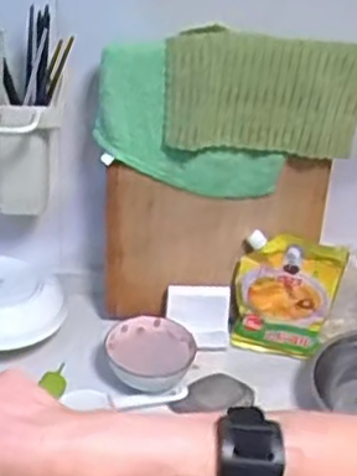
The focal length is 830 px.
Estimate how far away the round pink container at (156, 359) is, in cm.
102.0
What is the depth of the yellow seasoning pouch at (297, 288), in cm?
103.5
